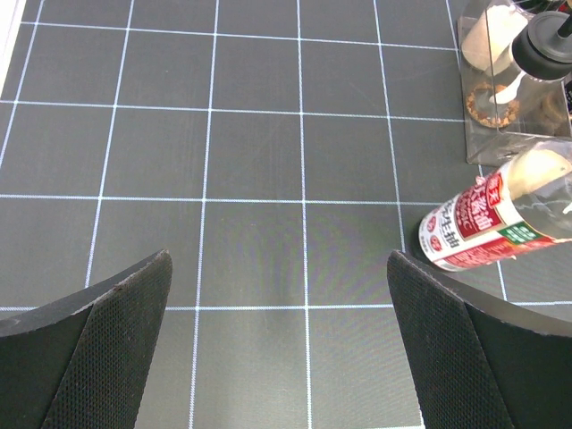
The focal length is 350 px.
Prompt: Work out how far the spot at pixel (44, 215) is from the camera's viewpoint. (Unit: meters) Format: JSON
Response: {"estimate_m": 0.341}

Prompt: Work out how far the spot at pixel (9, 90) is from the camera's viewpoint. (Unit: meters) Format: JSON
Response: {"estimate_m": 0.377}

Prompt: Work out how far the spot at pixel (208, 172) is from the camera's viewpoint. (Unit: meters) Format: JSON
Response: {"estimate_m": 0.370}

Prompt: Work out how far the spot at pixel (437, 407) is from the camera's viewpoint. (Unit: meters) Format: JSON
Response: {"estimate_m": 0.103}

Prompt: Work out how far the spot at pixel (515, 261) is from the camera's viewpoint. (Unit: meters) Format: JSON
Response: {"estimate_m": 0.373}

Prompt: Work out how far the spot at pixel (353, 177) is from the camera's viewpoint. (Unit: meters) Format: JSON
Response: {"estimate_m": 0.385}

